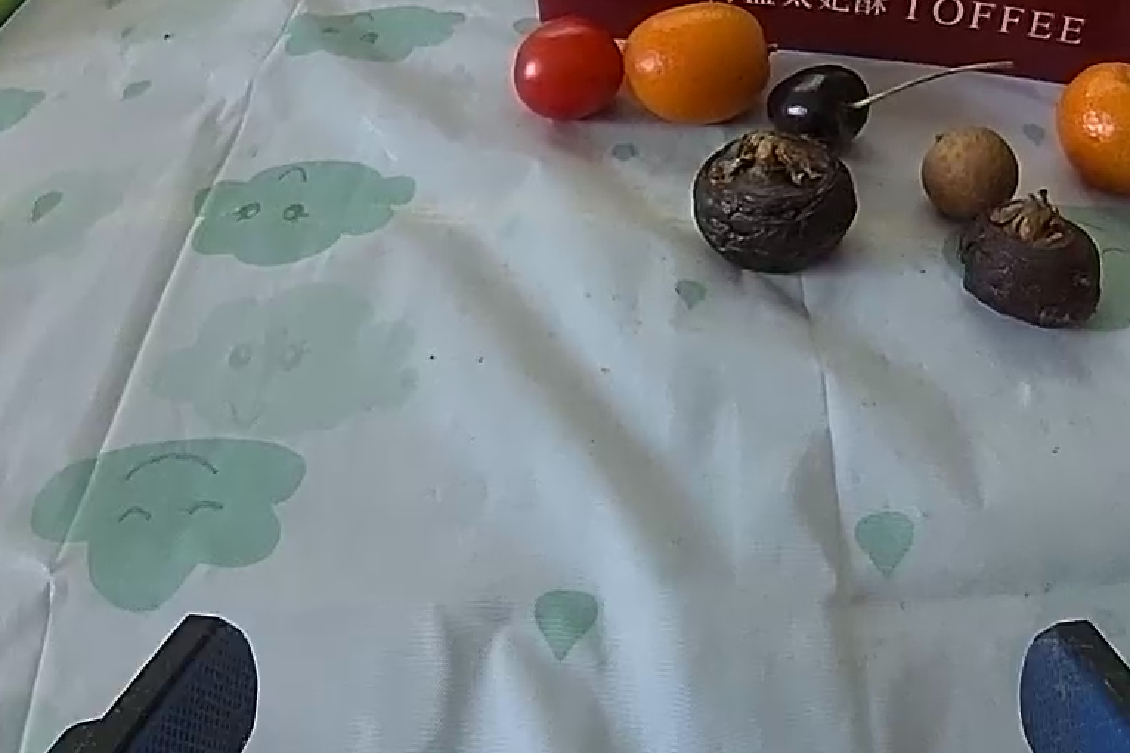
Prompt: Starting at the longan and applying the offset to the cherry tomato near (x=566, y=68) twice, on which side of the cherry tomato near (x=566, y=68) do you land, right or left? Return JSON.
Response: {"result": "left"}

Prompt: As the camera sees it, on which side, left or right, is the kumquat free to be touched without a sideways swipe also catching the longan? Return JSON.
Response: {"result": "left"}

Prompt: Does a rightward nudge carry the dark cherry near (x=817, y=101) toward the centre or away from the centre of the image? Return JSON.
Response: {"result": "away from the centre"}

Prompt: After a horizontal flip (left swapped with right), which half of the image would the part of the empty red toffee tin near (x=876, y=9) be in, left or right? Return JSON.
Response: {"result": "left"}

